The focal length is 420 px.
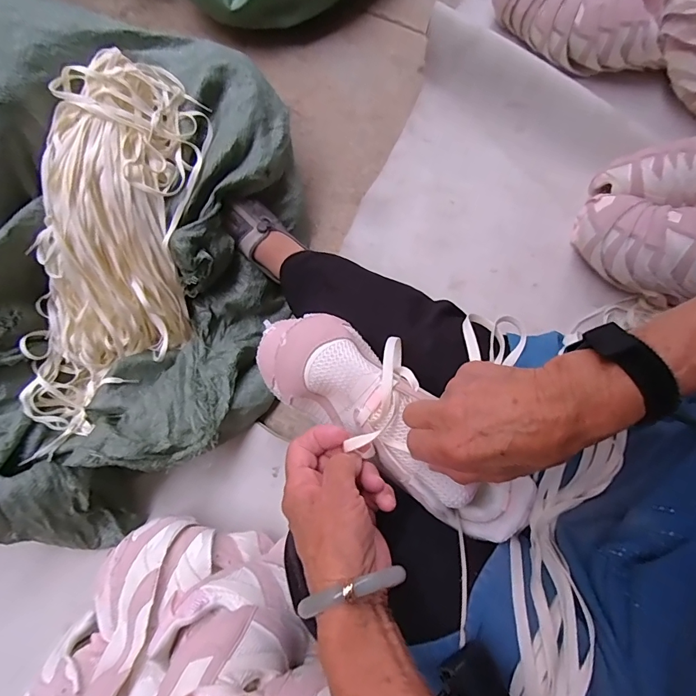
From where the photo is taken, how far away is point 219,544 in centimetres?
58.6

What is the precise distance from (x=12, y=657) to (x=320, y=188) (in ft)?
2.991

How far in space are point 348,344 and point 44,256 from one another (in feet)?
1.688

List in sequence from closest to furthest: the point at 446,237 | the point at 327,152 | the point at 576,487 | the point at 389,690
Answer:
the point at 389,690
the point at 576,487
the point at 446,237
the point at 327,152

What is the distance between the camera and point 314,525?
0.268 metres

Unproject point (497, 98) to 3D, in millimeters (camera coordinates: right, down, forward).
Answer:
(321, -530, 833)

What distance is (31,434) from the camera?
63.5 centimetres

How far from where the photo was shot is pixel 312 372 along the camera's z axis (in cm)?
33.2

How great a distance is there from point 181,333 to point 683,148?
0.923 m

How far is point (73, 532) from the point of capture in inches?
25.38

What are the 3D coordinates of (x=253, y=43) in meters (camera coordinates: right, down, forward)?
(-0.220, -0.723, 0.972)

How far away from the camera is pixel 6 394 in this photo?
2.071 ft

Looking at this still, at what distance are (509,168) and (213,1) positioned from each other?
0.709 meters

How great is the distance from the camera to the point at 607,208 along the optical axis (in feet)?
2.196

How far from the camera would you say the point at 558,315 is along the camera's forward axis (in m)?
0.744

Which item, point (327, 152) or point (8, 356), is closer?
point (8, 356)

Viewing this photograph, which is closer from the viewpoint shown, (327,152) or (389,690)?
(389,690)

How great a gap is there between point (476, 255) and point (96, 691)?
804 millimetres

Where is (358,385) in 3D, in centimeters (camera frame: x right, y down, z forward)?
(1.0, 2.9, 33.1)

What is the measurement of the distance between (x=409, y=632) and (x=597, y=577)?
0.494 feet

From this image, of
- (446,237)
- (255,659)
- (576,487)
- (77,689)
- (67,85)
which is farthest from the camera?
(446,237)

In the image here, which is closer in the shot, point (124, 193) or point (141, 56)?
point (124, 193)

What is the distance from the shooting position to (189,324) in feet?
2.248
